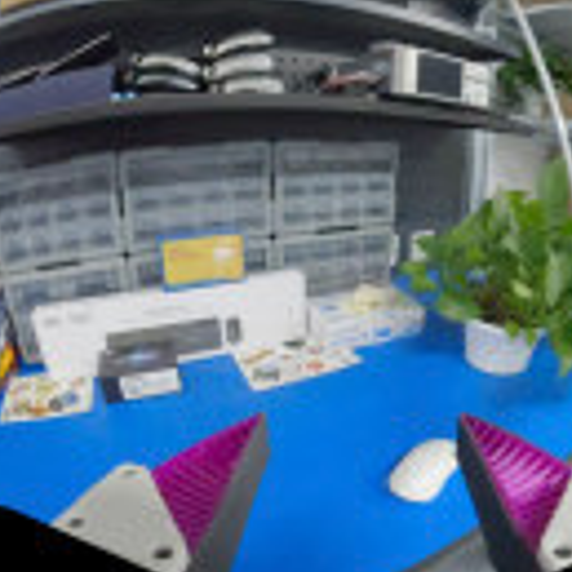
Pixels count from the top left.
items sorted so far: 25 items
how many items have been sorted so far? 25 items have been sorted so far.
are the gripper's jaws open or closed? open
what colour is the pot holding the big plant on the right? white
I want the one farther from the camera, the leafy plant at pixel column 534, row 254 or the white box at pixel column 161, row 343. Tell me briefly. The white box.
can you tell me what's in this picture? a gripper with purple ridged pads reaches over a blue work surface with a white mouse, a leafy potted plant, some boxes and clear drawer units under a shelf.
